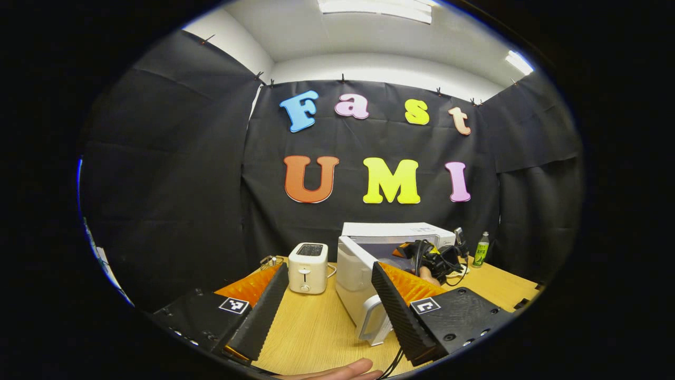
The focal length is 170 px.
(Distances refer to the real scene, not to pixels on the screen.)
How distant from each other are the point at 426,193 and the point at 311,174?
64.5 centimetres

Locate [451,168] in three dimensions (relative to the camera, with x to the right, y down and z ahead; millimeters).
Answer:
(708, -165, 836)

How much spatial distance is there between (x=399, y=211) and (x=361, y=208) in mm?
209

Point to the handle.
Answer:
[373, 320]

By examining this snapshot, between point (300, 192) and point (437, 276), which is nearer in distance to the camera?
point (437, 276)

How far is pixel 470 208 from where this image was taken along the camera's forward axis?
806 mm

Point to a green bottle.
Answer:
(481, 248)

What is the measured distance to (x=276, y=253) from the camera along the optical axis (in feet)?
2.818

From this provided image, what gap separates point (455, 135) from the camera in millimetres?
861

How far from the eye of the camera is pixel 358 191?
33.78 inches

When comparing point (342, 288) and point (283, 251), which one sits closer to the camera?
point (342, 288)

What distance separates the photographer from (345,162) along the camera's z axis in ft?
2.880

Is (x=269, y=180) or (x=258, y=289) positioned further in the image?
(x=269, y=180)

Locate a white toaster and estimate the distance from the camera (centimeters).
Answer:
(308,267), 44.1 centimeters

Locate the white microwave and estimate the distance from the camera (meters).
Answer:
(395, 229), 0.576 meters

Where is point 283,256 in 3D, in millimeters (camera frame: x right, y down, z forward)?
(-286, 402, 848)

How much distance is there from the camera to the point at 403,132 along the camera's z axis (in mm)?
884

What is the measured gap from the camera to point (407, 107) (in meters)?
0.895

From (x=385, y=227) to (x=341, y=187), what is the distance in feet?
1.120

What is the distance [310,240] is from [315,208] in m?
0.190

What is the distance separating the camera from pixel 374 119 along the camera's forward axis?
2.946ft
